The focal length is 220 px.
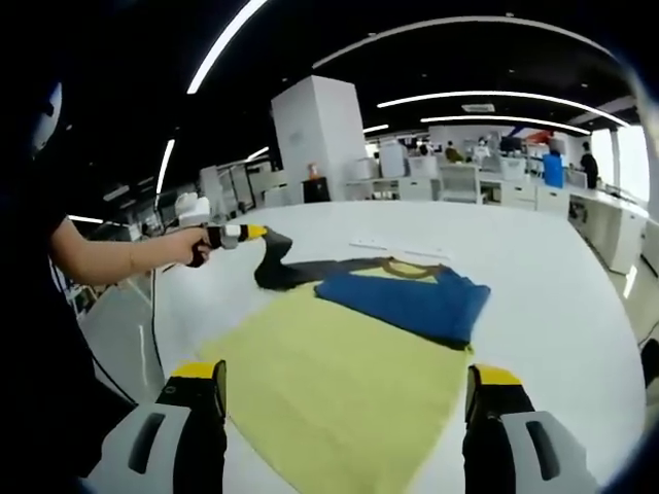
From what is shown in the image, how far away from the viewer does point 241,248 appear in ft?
2.69

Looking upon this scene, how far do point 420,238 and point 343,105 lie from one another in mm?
2962

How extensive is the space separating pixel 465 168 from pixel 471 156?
401.3 centimetres

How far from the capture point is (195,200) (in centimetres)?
31.8

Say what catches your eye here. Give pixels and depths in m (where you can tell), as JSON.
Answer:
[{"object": "dark sleeve", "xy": [276, 270]}, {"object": "white table", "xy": [556, 309]}, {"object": "yellow template", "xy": [340, 386], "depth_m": 0.225}, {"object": "garment", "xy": [404, 298], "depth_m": 0.349}]

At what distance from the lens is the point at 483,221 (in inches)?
25.20

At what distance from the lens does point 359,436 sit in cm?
16.2

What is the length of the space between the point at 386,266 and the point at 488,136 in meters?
6.78

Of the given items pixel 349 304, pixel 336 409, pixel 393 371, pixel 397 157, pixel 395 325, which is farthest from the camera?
pixel 397 157

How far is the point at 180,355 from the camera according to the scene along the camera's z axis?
0.29 m

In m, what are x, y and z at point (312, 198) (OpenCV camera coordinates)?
(-0.373, -0.837, 2.700)

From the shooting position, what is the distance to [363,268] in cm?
47.7

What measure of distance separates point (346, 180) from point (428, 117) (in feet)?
14.16

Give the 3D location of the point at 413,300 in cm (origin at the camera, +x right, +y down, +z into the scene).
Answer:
(11.7, 6.0, 34.1)

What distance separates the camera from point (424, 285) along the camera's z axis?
0.37 m

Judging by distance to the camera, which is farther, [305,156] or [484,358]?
[305,156]

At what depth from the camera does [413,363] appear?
23.4cm

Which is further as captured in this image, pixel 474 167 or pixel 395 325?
pixel 474 167
